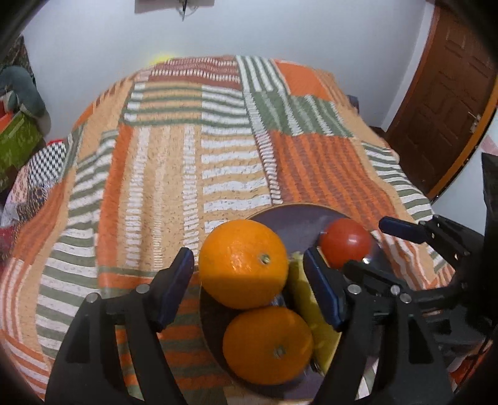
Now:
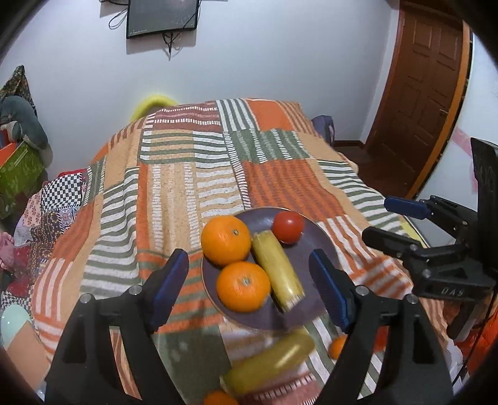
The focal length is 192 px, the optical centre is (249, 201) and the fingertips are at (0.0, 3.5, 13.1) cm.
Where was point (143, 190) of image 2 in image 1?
[120, 165]
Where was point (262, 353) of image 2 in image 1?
out of view
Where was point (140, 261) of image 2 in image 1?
[101, 285]
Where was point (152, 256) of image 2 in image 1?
[119, 277]
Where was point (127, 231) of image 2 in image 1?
[92, 227]
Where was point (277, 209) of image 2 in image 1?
[321, 208]
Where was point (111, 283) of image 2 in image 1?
[70, 306]
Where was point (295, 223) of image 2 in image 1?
[359, 242]
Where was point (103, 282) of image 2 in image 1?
[61, 302]
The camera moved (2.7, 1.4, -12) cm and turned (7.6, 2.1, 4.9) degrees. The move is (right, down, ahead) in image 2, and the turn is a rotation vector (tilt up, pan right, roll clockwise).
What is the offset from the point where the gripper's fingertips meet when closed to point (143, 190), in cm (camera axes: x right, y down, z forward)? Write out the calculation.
In image 1: (120, 165)
Lens distortion: too large to triangulate
Depth: about 29.8 cm
Right of the camera: about -18.5 cm
Down from the camera: about -1.9 cm
Offset = (right, down, depth) - fingertips = (-18.5, -1.9, 29.8) - (0.0, 3.5, 13.1) = (-18.5, -5.4, 16.7) cm
Between the fingers? no
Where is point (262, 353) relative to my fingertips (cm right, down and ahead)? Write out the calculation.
In image 1: out of view, so can't triangulate
Depth: about 15.4 cm
Right of the camera: about 1.3 cm
Down from the camera: about 15.9 cm
Offset = (right, down, depth) - fingertips = (1.3, 15.9, 15.4) - (0.0, 3.5, 13.1) = (1.3, 12.4, 2.3) cm
Between the fingers? no
